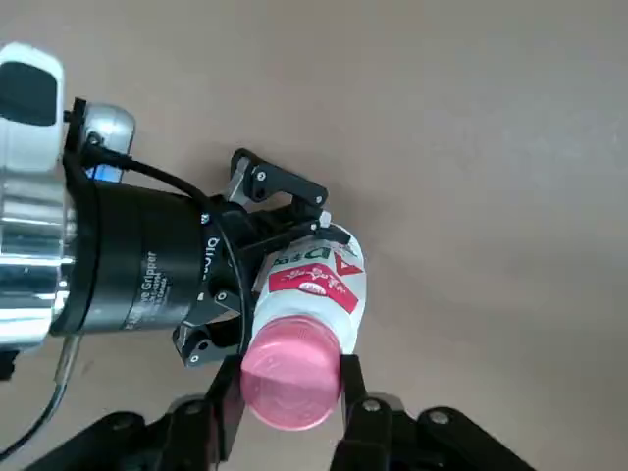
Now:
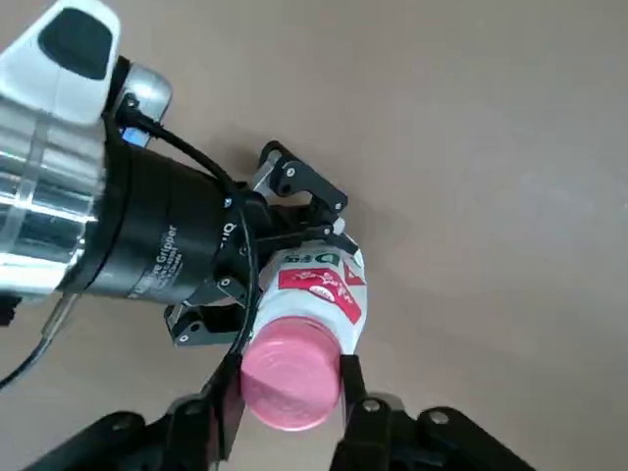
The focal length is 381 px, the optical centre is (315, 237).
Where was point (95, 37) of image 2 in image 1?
[40, 86]
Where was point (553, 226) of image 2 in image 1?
[545, 175]
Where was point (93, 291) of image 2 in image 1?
[88, 330]
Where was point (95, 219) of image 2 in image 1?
[70, 260]
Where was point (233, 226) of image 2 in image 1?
[216, 240]
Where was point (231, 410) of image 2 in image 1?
on the gripper
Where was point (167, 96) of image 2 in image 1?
[130, 128]
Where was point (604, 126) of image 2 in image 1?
[576, 63]
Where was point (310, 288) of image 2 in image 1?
[300, 286]
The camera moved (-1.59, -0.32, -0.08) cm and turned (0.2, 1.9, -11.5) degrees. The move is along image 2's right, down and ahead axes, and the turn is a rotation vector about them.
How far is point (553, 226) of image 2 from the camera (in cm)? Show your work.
In image 1: (545, 175)
Lens distortion: small
Without the rotation = (545, 175) rotated by (-0.2, -1.9, 11.5) degrees = (535, 222)
Shift in x = 535 − 553 = -18 px
Pixels from centre = 535 − 315 = 220 px
Depth = (focal length × move right − pixels from centre × move ahead) ÷ shift = (381 × (-1.59) − 220 × (-0.08)) ÷ (-18) = (-605.79 − (-17.6)) ÷ (-18) = -588.19 ÷ (-18) = 32.7 cm
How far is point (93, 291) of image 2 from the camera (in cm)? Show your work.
In image 1: (88, 330)
Lens distortion: small
Without the rotation = (88, 330) rotated by (-0.2, -1.9, 11.5) degrees = (56, 284)
Shift in x = 56 − 93 = -37 px
Pixels from centre = 56 − 315 = -259 px
Depth = (focal length × move right − pixels from centre × move ahead) ÷ shift = (381 × (-1.59) − (-259) × (-0.08)) ÷ (-37) = (-605.79 − 20.72) ÷ (-37) = -626.51 ÷ (-37) = 16.9 cm
